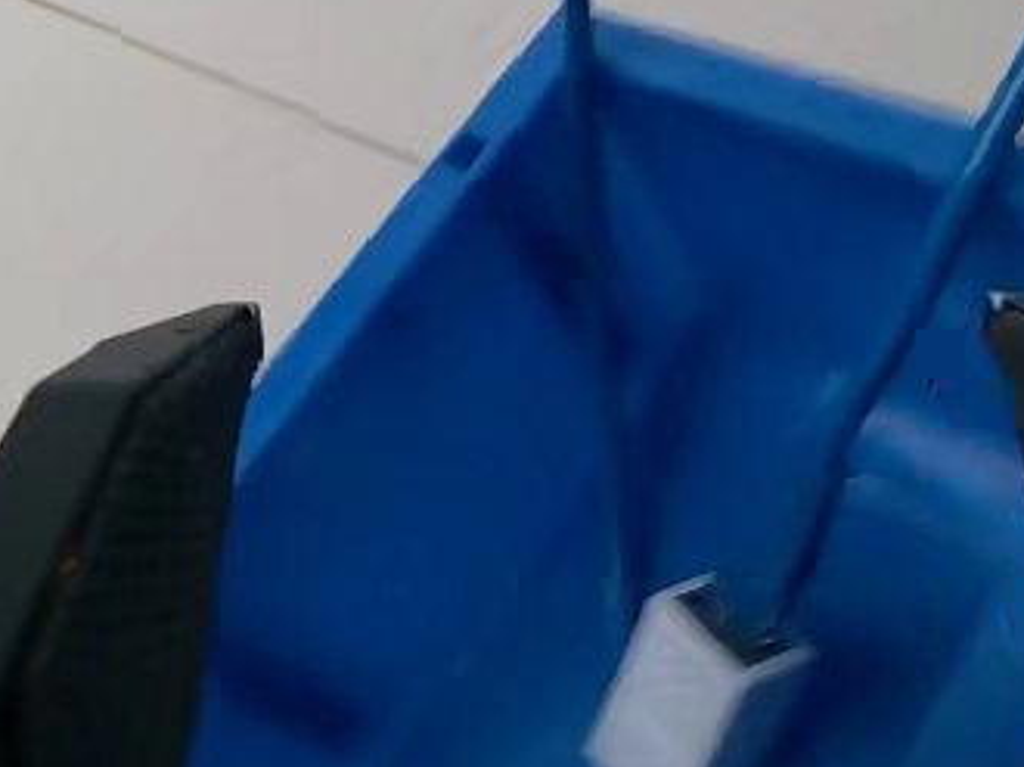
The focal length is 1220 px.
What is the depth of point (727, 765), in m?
0.178
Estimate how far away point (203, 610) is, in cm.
8.2
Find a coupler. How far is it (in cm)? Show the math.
Position in the image: (702, 706)
Edge pixels: (618, 671), (757, 753)
Apparent span = sqrt((757 - 618)**2 + (753 - 671)**2) = 161 px
True span ~ 2.4 cm
Depth = focal length * true span / apparent span = 1220 * 2.4 / 161 = 18.2 cm
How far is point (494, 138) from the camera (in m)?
0.192
